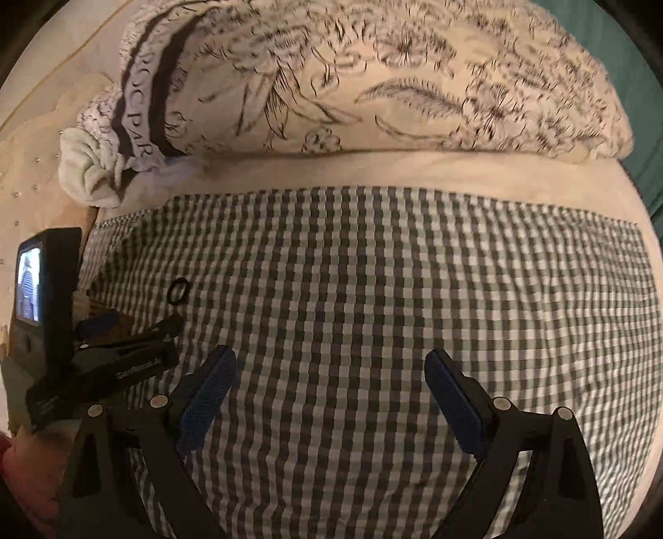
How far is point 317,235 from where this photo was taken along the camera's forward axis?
0.916 feet

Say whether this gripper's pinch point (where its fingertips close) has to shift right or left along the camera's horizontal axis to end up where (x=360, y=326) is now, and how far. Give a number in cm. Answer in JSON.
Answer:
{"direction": "right", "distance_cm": 2.6}

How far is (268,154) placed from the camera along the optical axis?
0.355 m

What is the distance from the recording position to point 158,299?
0.286 metres

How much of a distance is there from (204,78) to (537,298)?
47.2 cm

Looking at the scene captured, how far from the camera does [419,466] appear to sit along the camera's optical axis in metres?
0.172

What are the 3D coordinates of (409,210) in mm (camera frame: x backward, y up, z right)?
(-273, 77, 88)

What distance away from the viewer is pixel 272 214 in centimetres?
30.2

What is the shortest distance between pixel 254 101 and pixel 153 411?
316 millimetres

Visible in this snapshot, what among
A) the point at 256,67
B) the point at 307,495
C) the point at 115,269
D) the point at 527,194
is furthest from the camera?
the point at 115,269

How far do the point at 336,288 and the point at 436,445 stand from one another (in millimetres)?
181

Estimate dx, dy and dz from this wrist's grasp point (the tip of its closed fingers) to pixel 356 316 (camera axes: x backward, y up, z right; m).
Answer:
(-0.109, 0.001, 0.022)

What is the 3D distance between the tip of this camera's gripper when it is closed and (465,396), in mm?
72

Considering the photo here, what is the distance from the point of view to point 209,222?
0.317 metres

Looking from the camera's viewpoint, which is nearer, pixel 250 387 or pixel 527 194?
pixel 250 387

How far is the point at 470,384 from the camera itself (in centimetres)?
8.1

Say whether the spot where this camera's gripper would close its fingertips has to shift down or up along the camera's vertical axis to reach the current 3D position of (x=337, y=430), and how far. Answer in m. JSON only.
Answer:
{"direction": "down", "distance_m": 0.099}

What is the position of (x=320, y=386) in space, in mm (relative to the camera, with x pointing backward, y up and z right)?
(-217, -98, -10)

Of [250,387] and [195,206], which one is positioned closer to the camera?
[250,387]

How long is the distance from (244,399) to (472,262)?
0.268 meters

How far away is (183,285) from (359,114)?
302mm

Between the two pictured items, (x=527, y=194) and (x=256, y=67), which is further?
(x=527, y=194)

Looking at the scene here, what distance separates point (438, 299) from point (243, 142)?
30.6cm

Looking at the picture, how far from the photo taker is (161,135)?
10.32 inches

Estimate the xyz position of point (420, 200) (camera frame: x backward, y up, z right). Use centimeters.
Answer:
(-27.7, 9.1, 10.4)

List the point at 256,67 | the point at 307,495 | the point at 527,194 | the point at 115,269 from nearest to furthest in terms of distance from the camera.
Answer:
1. the point at 307,495
2. the point at 256,67
3. the point at 527,194
4. the point at 115,269

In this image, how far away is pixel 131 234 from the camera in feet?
0.966
